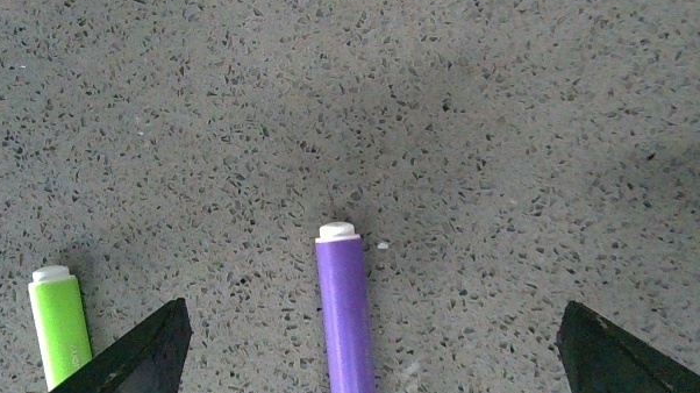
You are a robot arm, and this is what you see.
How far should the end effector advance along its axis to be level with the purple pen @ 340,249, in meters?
Approximately 0.052 meters.
